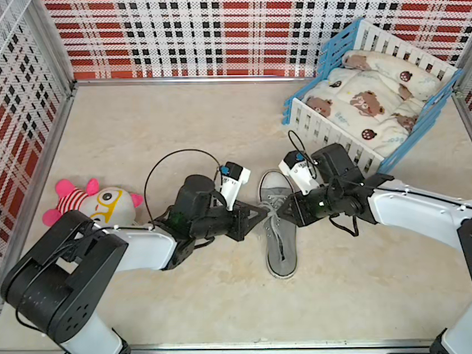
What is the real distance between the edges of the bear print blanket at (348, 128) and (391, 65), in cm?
20.6
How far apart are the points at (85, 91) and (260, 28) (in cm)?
55.7
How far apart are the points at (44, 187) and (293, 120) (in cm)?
65.2
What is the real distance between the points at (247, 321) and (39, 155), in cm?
71.9
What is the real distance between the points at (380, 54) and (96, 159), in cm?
79.7
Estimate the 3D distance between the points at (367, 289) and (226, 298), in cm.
29.5
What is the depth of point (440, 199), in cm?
56.8
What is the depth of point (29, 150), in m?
1.076
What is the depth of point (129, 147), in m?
1.092
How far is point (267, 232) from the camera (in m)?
0.893
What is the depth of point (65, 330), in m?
0.455
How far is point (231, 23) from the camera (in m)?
1.141
